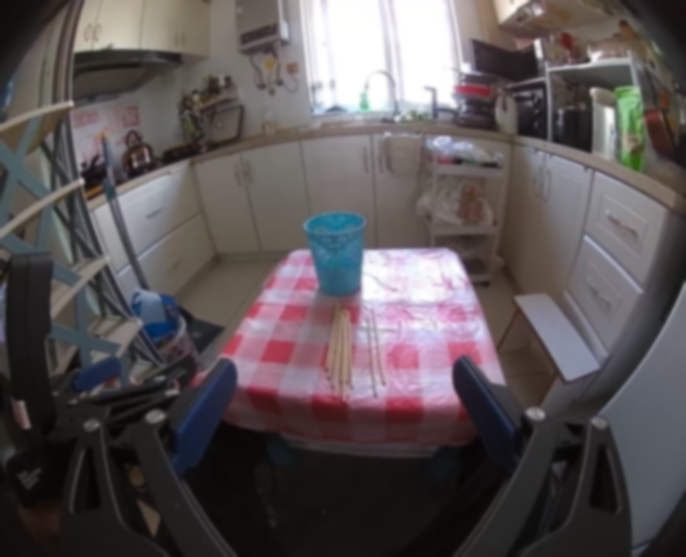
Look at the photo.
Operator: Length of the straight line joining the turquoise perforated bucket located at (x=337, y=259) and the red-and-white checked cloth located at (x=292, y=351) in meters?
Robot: 0.207 metres
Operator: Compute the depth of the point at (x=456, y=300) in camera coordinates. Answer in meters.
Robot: 0.544 metres
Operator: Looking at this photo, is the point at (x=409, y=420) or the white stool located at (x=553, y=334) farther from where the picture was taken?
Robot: The white stool located at (x=553, y=334)
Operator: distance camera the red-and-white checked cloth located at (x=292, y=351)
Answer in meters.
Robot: 0.467 metres
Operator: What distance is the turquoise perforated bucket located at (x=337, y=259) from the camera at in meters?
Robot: 0.542 metres
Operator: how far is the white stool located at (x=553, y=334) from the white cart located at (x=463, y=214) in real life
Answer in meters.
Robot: 0.744 metres
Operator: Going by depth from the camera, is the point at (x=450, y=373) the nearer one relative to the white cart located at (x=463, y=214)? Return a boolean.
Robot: True
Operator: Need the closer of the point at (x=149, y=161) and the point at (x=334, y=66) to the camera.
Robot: The point at (x=149, y=161)
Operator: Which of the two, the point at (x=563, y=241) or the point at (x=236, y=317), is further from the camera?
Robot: The point at (x=236, y=317)
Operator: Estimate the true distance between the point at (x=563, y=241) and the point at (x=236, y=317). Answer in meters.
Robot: 1.499 metres
